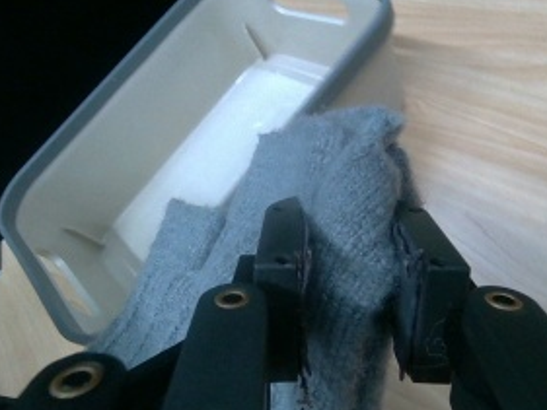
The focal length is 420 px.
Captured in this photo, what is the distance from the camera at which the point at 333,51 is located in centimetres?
33.5

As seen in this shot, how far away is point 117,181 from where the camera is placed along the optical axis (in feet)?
1.224

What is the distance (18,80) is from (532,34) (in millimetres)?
545

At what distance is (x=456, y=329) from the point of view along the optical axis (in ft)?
0.223

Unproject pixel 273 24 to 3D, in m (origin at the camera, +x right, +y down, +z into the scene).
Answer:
(0.000, -0.153, 0.362)

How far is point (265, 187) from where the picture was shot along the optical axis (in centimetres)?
14.0

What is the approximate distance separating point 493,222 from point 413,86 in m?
0.127

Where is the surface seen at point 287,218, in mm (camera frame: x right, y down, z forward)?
(3, 3, 95)

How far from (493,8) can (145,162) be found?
1.020ft

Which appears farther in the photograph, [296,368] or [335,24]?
[335,24]

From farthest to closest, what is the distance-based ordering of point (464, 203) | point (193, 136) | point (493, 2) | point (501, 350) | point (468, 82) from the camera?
point (193, 136)
point (493, 2)
point (468, 82)
point (464, 203)
point (501, 350)

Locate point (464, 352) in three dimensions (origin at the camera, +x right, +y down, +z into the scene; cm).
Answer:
(3.0, 2.3, 6.4)

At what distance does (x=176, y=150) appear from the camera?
15.67 inches

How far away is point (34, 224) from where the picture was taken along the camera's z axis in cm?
32.7

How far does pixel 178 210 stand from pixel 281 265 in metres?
0.108

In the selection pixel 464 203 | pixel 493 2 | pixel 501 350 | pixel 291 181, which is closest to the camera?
pixel 501 350

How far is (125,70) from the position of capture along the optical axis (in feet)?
1.133

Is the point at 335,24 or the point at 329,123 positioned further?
the point at 335,24

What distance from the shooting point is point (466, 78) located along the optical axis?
29.5 cm

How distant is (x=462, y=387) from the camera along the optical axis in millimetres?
65

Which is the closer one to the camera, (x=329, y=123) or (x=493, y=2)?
(x=329, y=123)

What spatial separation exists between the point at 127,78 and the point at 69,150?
7.3 centimetres

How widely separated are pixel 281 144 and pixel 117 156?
25.6 centimetres
